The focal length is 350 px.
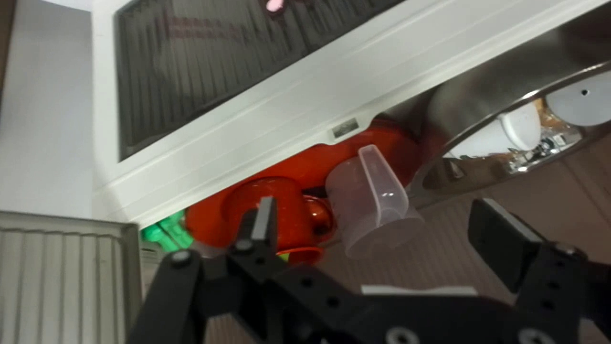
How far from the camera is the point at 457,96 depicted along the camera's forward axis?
0.875 feet

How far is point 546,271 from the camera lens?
97 millimetres

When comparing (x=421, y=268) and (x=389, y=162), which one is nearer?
(x=389, y=162)

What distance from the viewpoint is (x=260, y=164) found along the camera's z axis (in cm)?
25.9

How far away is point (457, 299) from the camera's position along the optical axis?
0.310 feet

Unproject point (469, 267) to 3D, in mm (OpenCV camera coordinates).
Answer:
(207, 120, 447)

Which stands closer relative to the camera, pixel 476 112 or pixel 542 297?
pixel 542 297

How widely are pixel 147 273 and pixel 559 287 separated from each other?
0.923ft

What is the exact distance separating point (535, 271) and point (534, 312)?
21 millimetres

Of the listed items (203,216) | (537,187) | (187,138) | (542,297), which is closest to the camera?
(542,297)

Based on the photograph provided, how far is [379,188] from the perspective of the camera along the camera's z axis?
0.996 ft

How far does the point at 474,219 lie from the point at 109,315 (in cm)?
24.0

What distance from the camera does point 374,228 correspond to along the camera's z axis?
31.0cm

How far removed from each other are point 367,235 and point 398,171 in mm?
90

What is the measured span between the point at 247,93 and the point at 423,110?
0.546 feet

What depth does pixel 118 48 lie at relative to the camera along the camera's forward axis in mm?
396

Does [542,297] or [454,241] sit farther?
[454,241]

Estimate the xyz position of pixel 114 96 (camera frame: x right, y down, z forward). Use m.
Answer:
(-0.191, -0.076, 0.348)

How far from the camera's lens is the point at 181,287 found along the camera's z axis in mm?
95

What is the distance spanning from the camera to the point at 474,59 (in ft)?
0.735

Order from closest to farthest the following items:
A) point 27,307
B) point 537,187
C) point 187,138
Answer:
point 27,307 < point 187,138 < point 537,187

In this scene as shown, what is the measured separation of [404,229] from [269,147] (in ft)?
0.542

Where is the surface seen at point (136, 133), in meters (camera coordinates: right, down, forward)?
(-0.159, -0.037, 0.326)
